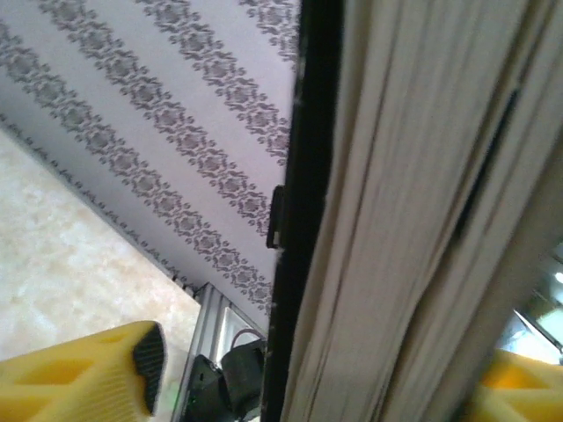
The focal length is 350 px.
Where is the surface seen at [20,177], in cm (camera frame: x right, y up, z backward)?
(-40.6, 5.8, -54.4)

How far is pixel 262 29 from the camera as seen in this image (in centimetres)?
61.1

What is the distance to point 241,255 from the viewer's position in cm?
77.6

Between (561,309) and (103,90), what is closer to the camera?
(103,90)

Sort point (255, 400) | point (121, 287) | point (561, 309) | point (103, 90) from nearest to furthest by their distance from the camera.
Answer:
point (255, 400), point (121, 287), point (103, 90), point (561, 309)

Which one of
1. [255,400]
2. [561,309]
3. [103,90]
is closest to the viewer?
[255,400]

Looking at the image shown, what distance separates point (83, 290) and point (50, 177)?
0.764 feet

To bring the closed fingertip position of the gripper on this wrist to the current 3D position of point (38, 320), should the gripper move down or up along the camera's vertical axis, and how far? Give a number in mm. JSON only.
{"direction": "down", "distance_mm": 95}

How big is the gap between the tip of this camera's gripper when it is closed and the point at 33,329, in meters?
0.435

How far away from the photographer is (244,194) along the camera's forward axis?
28.49 inches

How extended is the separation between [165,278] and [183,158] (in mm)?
239

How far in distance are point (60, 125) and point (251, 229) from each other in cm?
42.6

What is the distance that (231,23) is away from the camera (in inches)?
23.87

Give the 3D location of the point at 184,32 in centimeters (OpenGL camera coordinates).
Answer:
(-16.2, 32.3, -60.9)

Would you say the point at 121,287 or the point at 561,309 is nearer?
the point at 121,287

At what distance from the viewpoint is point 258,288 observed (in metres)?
0.810

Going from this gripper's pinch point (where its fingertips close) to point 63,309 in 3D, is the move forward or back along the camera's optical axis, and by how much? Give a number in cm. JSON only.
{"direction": "forward", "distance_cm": 36.1}

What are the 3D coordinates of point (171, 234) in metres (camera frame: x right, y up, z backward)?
(-0.227, -0.044, -0.752)

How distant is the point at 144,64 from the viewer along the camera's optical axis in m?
0.627

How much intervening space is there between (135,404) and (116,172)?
27.40 inches

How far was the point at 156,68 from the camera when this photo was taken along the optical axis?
630 millimetres

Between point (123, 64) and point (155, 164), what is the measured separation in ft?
0.625

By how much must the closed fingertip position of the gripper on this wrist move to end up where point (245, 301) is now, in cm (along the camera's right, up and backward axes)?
(-7.2, -17.3, -72.8)

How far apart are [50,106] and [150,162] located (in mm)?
207

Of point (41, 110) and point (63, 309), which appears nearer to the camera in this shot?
point (63, 309)

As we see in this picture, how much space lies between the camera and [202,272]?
78.9cm

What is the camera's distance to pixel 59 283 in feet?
1.559
